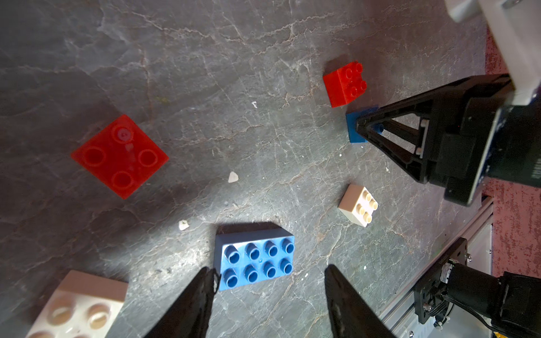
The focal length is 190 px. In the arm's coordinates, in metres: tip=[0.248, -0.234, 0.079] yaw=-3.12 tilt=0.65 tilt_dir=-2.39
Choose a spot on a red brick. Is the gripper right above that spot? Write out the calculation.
Red brick: at (119, 156)
Where the gripper would land: (232, 236)
Error right in the picture ≈ -0.064 m
Error up in the picture ≈ 0.056 m
Picture right, in the arm's axes = (cos(yaw), sin(yaw)) = (cos(-3.12), sin(-3.12)) = (-1.000, -0.022)
Picture up, in the arm's axes = (-sin(yaw), cos(yaw)) = (0.022, -1.000)
Move = error right * picture right + error up * picture up = -0.064 * (-1.000, -0.022) + 0.056 * (0.022, -1.000) = (0.065, -0.055) m
Target = tip + move = (0.248, -0.234) + (0.065, -0.055) = (0.313, -0.289) m
Length of the move = sqrt(0.065^2 + (-0.055)^2) = 0.085 m
Lined up (within 0.02 m)? 0.085 >= 0.02, so no
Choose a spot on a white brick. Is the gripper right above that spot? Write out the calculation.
White brick: at (79, 304)
Where the gripper would land: (232, 236)
Error right in the picture ≈ -0.084 m
Error up in the picture ≈ -0.015 m
Picture right, in the arm's axes = (cos(yaw), sin(yaw)) = (cos(-3.12), sin(-3.12)) = (-1.000, -0.022)
Picture up, in the arm's axes = (-sin(yaw), cos(yaw)) = (0.022, -1.000)
Move = error right * picture right + error up * picture up = -0.084 * (-1.000, -0.022) + (-0.015) * (0.022, -1.000) = (0.084, 0.017) m
Target = tip + move = (0.248, -0.234) + (0.084, 0.017) = (0.332, -0.217) m
Length of the move = sqrt(0.084^2 + 0.017^2) = 0.086 m
Lined up (within 0.02 m)? 0.086 >= 0.02, so no
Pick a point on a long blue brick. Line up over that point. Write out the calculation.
Long blue brick: at (254, 260)
Where the gripper would land: (232, 236)
Error right in the picture ≈ 0.014 m
Error up in the picture ≈ -0.016 m
Picture right, in the arm's axes = (cos(yaw), sin(yaw)) = (cos(-3.12), sin(-3.12)) = (-1.000, -0.022)
Picture up, in the arm's axes = (-sin(yaw), cos(yaw)) = (0.022, -1.000)
Move = error right * picture right + error up * picture up = 0.014 * (-1.000, -0.022) + (-0.016) * (0.022, -1.000) = (-0.014, 0.016) m
Target = tip + move = (0.248, -0.234) + (-0.014, 0.016) = (0.234, -0.218) m
Length of the move = sqrt((-0.014)^2 + 0.016^2) = 0.021 m
Lined up before the move (within 0.02 m)? 0.021 >= 0.02, so no
